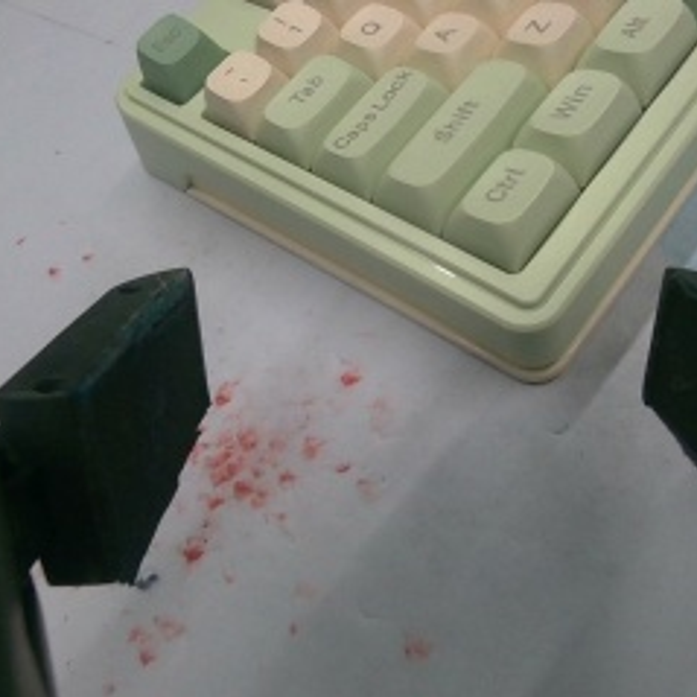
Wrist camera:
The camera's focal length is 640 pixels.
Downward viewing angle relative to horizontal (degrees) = 55°
